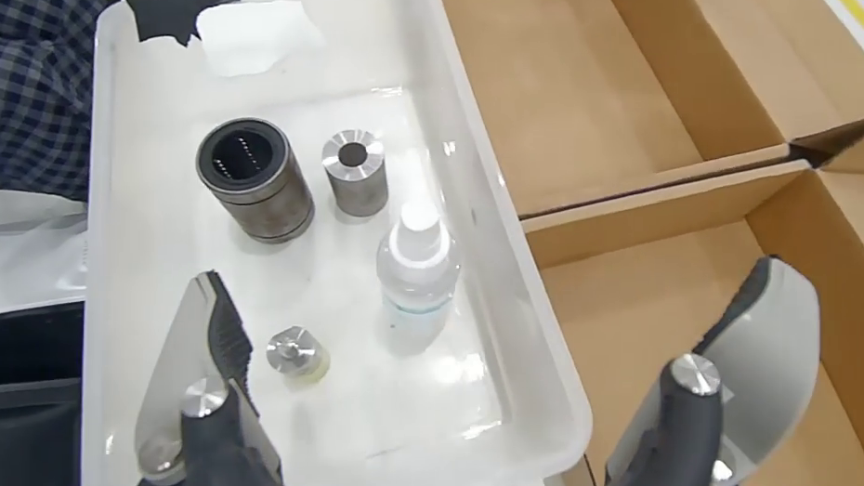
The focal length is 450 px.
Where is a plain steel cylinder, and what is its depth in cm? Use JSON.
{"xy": [354, 170], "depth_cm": 27.4}
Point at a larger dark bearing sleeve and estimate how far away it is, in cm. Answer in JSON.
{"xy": [256, 179], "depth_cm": 24.3}
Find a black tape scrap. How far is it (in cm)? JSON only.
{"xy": [177, 8], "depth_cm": 25.8}
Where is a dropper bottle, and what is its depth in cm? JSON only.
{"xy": [418, 273], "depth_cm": 19.3}
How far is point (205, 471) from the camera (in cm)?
7.1
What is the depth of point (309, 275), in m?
0.30
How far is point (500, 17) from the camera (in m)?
0.40
